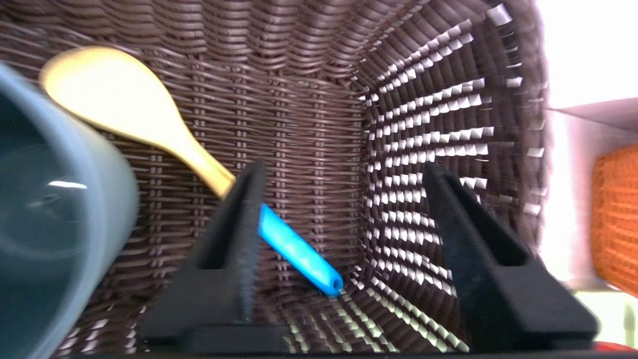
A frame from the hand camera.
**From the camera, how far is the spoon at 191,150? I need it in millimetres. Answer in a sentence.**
Looking through the camera, the spoon at 191,150 is about 167 mm away.

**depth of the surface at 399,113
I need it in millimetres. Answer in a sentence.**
From the lens, the surface at 399,113 is about 194 mm away.

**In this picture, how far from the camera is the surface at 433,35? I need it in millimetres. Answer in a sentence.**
From the viewpoint of this photo, the surface at 433,35 is 161 mm away.

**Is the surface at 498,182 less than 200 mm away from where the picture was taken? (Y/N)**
Y

